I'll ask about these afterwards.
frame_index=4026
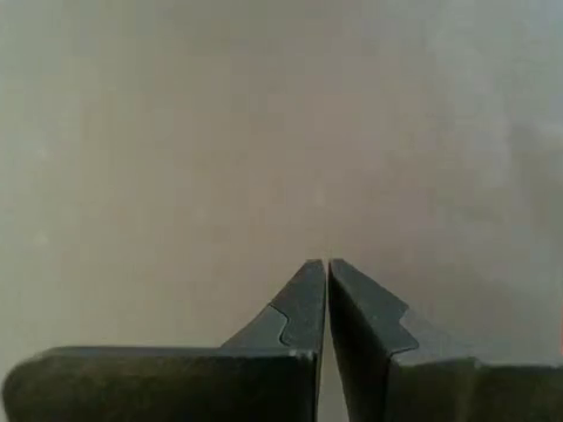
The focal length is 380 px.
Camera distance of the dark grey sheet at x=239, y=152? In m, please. 0.143
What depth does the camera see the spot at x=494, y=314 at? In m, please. 0.106
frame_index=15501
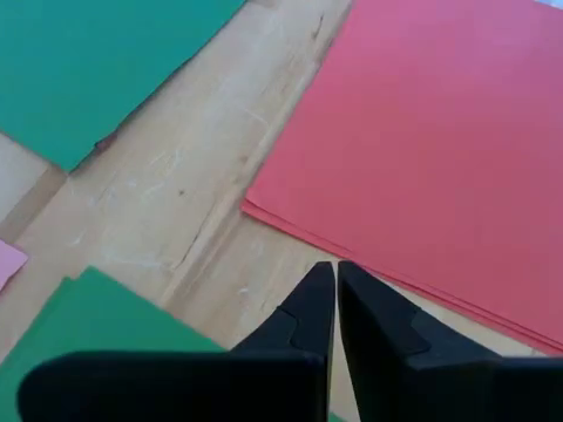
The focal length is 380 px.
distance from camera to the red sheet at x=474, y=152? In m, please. 0.226
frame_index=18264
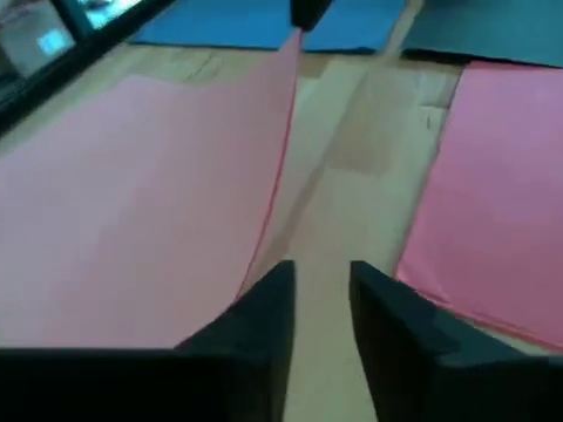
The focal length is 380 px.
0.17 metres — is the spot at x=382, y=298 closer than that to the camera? yes
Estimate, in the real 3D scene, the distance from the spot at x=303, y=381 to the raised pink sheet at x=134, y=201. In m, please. 0.180
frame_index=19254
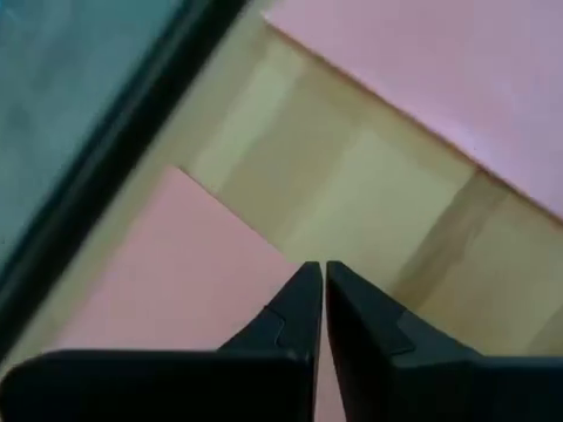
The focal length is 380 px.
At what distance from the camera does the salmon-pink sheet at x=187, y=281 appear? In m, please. 0.182
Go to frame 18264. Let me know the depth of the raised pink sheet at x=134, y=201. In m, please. 0.281
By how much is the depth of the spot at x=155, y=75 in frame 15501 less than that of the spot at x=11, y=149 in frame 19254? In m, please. 1.543
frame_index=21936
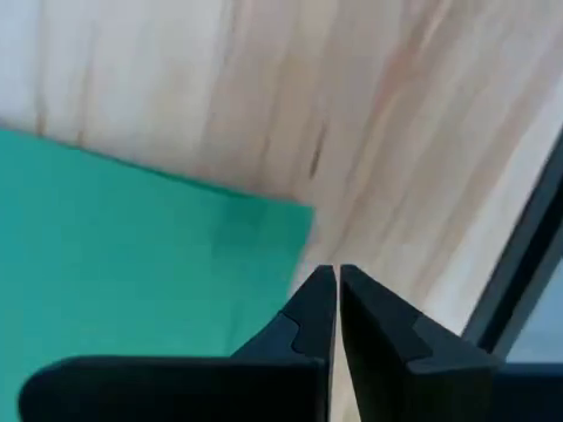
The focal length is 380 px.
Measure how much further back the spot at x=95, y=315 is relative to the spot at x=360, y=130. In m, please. 0.021
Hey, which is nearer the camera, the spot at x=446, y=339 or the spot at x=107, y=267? spot at x=446, y=339
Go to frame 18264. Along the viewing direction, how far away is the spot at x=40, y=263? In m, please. 0.257
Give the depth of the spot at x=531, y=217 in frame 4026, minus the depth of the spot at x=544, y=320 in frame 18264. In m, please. -0.065
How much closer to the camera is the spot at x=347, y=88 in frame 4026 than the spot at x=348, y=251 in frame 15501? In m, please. 0.069
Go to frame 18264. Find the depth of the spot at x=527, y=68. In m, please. 0.300
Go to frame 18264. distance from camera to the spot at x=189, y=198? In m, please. 0.271
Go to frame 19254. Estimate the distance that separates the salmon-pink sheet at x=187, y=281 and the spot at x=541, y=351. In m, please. 0.143
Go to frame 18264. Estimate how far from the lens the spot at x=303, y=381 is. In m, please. 0.177
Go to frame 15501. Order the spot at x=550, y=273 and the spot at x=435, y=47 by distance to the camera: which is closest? spot at x=550, y=273
